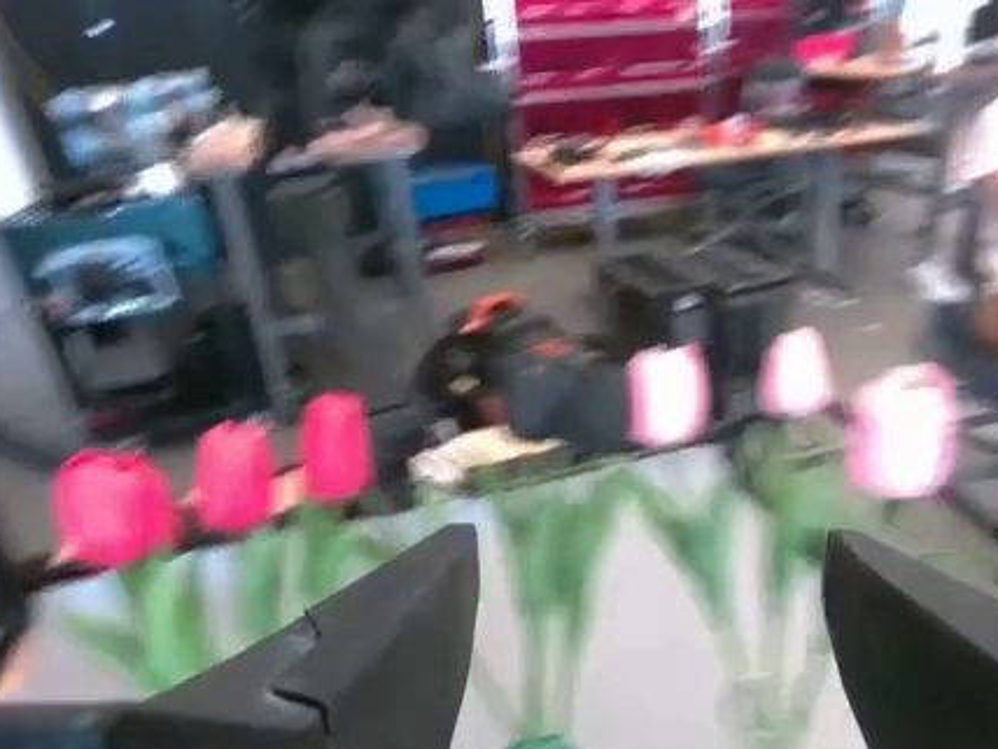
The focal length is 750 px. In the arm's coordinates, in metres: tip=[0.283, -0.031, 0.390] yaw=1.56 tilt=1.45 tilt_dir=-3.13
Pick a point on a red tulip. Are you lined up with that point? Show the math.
Red tulip: at (234, 453)
Where the gripper would land, going straight down: below the picture
Error right in the picture ≈ -0.172 m
Error up in the picture ≈ 0.189 m
Picture right, in the arm's axes = (cos(yaw), sin(yaw)) = (cos(1.56), sin(1.56)) = (0.011, 1.000)
Picture up, in the arm's axes = (-sin(yaw), cos(yaw)) = (-1.000, 0.011)
Move = error right × picture right + error up × picture up = -0.172 × (0.011, 1.000) + 0.189 × (-1.000, 0.011) = (-0.191, -0.170) m
Goal = tip + move = (0.283, -0.031) + (-0.191, -0.170) = (0.092, -0.201) m
Length of the move = √((-0.191)² + (-0.170)²) = 0.256 m
Lined up (within 0.02 m)? 0.256 ≥ 0.02, so no
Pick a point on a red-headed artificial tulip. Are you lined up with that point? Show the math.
Red-headed artificial tulip: at (336, 430)
Where the gripper would land, going straight down: below the picture
Error right in the picture ≈ -0.143 m
Error up in the picture ≈ 0.230 m
Picture right, in the arm's axes = (cos(yaw), sin(yaw)) = (cos(1.56), sin(1.56)) = (0.011, 1.000)
Picture up, in the arm's axes = (-sin(yaw), cos(yaw)) = (-1.000, 0.011)
Move = error right × picture right + error up × picture up = -0.143 × (0.011, 1.000) + 0.230 × (-1.000, 0.011) = (-0.232, -0.140) m
Goal = tip + move = (0.283, -0.031) + (-0.232, -0.140) = (0.051, -0.171) m
Length of the move = √((-0.232)² + (-0.140)²) = 0.271 m
Lined up (within 0.02 m)? 0.271 ≥ 0.02, so no
